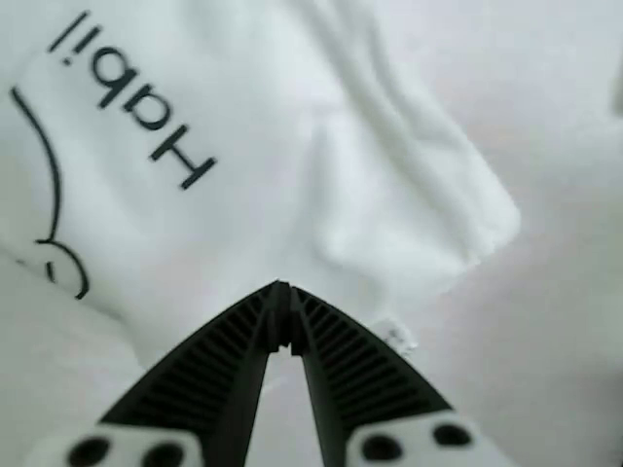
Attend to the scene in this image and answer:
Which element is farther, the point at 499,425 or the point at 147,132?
the point at 499,425

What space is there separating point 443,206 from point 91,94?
5.25 inches

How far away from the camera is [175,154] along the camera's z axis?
0.533ft

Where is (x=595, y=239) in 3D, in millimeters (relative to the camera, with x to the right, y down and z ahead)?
(117, 5, 177)

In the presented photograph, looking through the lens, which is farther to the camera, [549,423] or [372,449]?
[549,423]

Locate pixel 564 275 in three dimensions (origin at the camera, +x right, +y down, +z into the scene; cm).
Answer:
(10.9, 2.0, 18.4)

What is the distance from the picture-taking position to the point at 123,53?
0.151 meters

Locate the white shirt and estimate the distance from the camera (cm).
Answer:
[291,145], 16.1 cm

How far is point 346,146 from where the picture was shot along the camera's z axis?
0.529 feet

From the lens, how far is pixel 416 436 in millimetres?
73

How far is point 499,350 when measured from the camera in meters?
0.200

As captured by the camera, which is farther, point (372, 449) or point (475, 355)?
point (475, 355)

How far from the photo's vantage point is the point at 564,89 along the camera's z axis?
0.154 meters

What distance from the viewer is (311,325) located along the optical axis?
0.110 meters

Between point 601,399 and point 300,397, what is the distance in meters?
0.144

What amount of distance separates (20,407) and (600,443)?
0.965ft

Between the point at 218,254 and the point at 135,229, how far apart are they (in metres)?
0.032

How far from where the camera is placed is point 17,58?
152 millimetres
